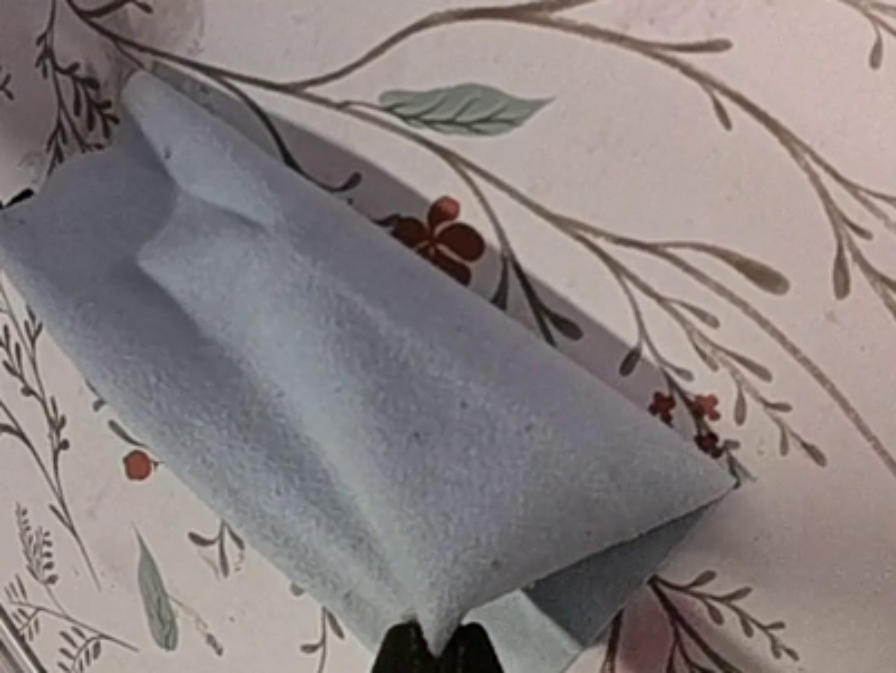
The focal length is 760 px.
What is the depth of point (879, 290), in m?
0.087
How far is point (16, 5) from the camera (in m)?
0.184
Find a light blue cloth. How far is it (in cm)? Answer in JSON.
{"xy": [386, 435], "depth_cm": 9.5}
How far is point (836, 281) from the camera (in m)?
0.090
